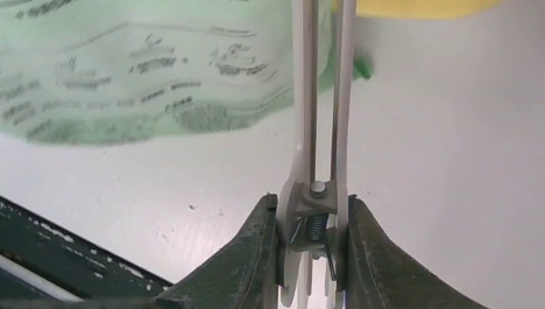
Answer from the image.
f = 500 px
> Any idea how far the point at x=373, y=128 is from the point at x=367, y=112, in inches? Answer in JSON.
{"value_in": 0.5}
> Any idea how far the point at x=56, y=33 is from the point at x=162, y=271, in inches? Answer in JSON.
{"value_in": 11.2}
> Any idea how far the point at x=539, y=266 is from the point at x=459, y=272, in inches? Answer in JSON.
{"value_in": 2.3}
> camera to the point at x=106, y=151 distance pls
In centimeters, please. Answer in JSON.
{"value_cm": 47.3}
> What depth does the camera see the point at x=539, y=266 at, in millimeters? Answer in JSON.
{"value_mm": 348}
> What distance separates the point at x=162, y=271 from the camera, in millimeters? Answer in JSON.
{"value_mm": 454}
